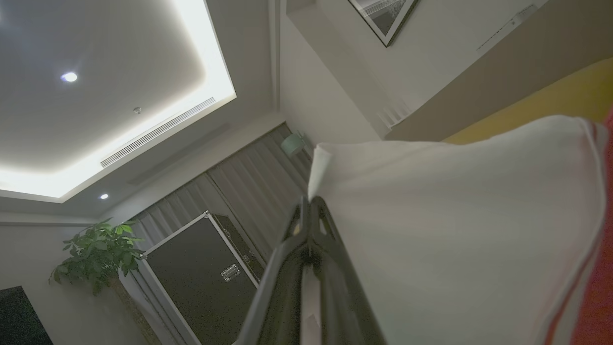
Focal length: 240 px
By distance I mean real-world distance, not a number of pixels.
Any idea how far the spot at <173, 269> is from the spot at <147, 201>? 5.1 feet
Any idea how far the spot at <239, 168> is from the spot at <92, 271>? 6.6 feet
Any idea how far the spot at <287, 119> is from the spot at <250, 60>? 3.9 feet
